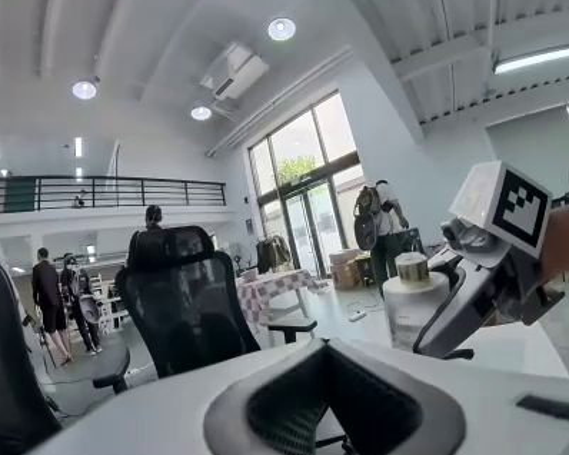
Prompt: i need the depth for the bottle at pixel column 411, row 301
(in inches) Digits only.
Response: 6.7

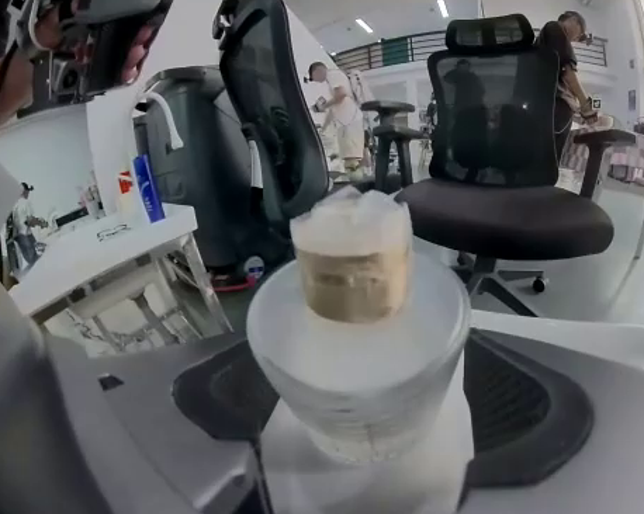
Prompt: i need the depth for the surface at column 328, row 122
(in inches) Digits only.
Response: 72.6

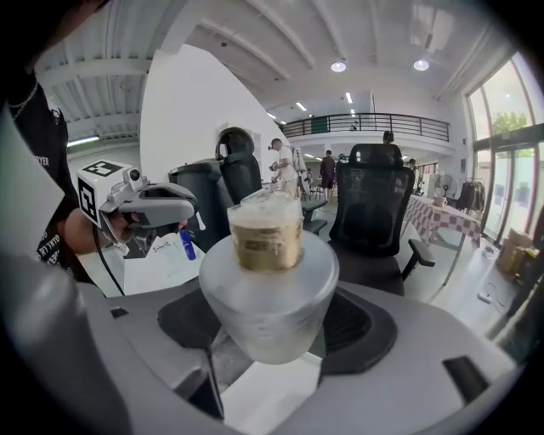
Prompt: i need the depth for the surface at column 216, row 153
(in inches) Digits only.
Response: 25.5

